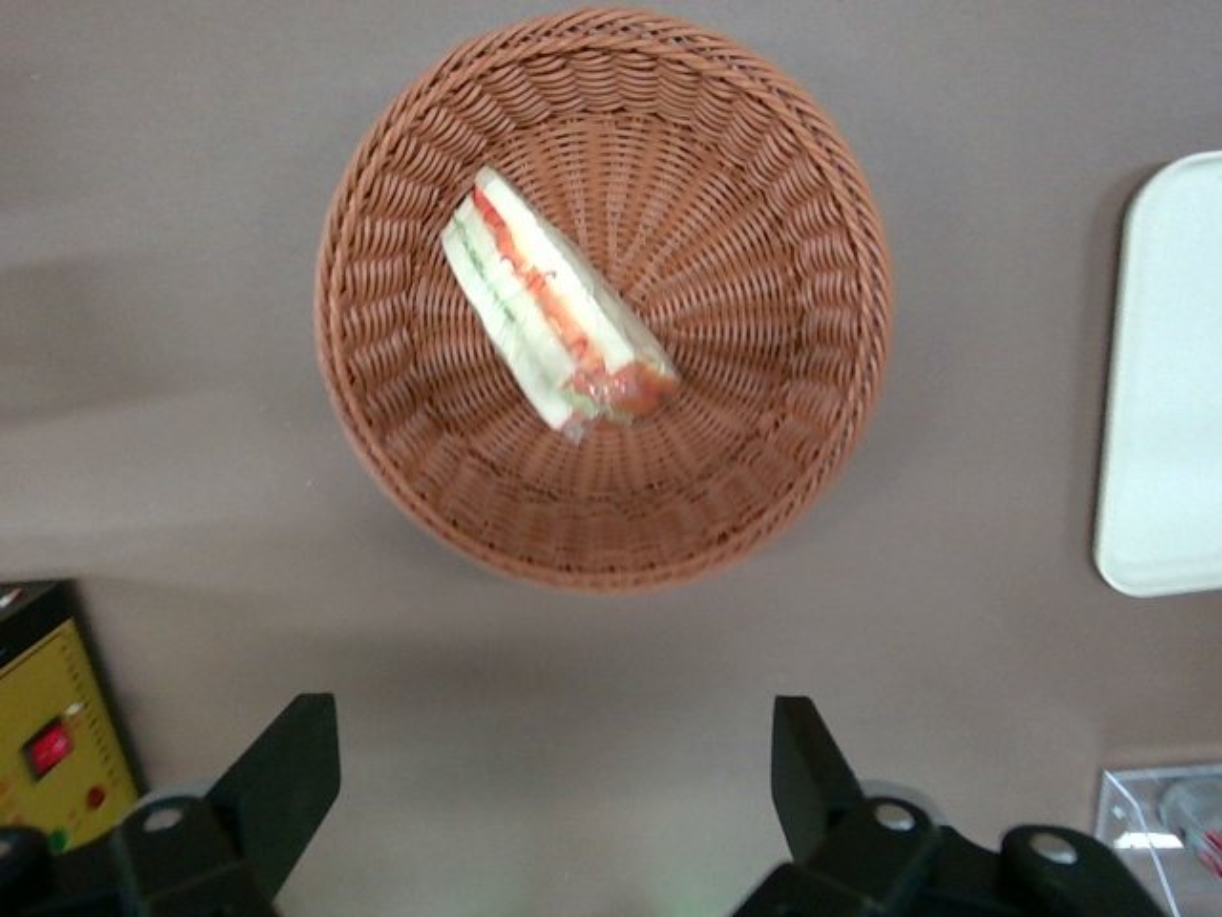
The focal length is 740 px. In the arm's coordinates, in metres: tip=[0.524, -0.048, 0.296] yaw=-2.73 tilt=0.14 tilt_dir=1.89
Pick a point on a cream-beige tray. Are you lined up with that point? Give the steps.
Cream-beige tray: at (1163, 383)
Where the gripper would land: (598, 409)
Error right in the picture: about 0.337 m
Error up in the picture: about 0.013 m
Picture right, in the arm's axes = (cos(yaw), sin(yaw)) = (cos(-2.73), sin(-2.73)) = (-0.916, -0.400)
Picture up, in the arm's axes = (-sin(yaw), cos(yaw)) = (0.400, -0.916)
Move = error right * picture right + error up * picture up = 0.337 * (-0.916, -0.400) + 0.013 * (0.400, -0.916) = (-0.303, -0.147) m
Target = tip + move = (0.524, -0.048) + (-0.303, -0.147) = (0.221, -0.195) m
Distance to move = sqrt((-0.303)^2 + (-0.147)^2) = 0.337 m
Lined up (within 0.02 m)? 0.337 >= 0.02, so no
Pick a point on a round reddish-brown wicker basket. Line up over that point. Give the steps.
Round reddish-brown wicker basket: at (764, 440)
Where the gripper would land: (598, 409)
Error right in the picture: about 0.097 m
Error up in the picture: about -0.014 m
Picture right, in the arm's axes = (cos(yaw), sin(yaw)) = (cos(-2.73), sin(-2.73)) = (-0.916, -0.400)
Picture up, in the arm's axes = (-sin(yaw), cos(yaw)) = (0.400, -0.916)
Move = error right * picture right + error up * picture up = 0.097 * (-0.916, -0.400) + (-0.014) * (0.400, -0.916) = (-0.094, -0.026) m
Target = tip + move = (0.524, -0.048) + (-0.094, -0.026) = (0.430, -0.074) m
Distance to move = sqrt((-0.094)^2 + (-0.026)^2) = 0.098 m
Already lined up (within 0.02 m)? 0.098 >= 0.02, so no
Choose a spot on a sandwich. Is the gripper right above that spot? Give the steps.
Sandwich: at (556, 316)
Where the gripper would land: (598, 409)
Error right in the picture: about -0.013 m
Error up in the picture: about 0.067 m
Picture right, in the arm's axes = (cos(yaw), sin(yaw)) = (cos(-2.73), sin(-2.73)) = (-0.916, -0.400)
Picture up, in the arm's axes = (-sin(yaw), cos(yaw)) = (0.400, -0.916)
Move = error right * picture right + error up * picture up = -0.013 * (-0.916, -0.400) + 0.067 * (0.400, -0.916) = (0.039, -0.056) m
Target = tip + move = (0.524, -0.048) + (0.039, -0.056) = (0.563, -0.104) m
Distance to move = sqrt(0.039^2 + (-0.056)^2) = 0.068 m
Lined up (within 0.02 m)? 0.068 >= 0.02, so no
